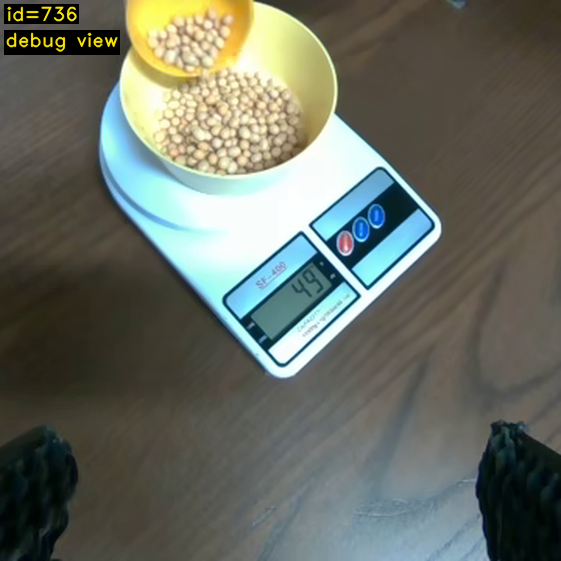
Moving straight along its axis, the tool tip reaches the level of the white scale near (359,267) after 8.8 inches.
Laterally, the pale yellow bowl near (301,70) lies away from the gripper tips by 0.5 inches right.
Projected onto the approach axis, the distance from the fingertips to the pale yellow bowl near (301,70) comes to 10.5 inches.
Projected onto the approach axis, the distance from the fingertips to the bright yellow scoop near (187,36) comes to 10.2 inches.
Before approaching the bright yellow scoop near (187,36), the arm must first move 2.2 inches left and 2.8 inches up.
